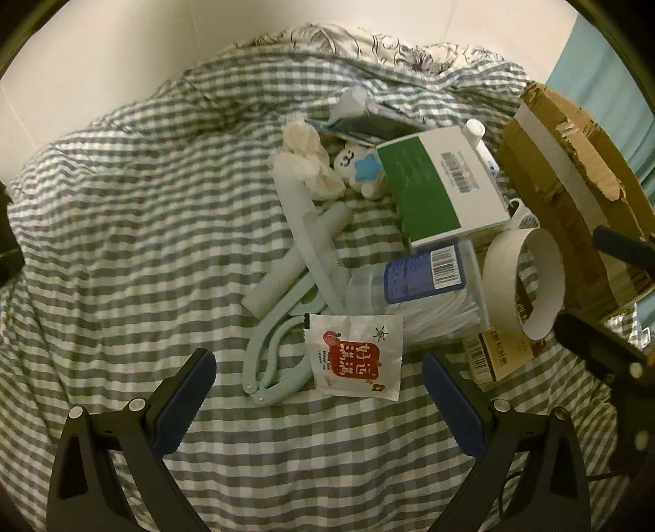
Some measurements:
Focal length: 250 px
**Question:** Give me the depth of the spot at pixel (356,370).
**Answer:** Roughly 0.131 metres

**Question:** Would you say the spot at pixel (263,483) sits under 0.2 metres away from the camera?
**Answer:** Yep

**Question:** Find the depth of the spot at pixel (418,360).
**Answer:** Roughly 0.153 metres

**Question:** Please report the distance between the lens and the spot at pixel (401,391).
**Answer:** Roughly 0.147 metres

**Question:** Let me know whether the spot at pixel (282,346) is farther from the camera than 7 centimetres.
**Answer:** Yep

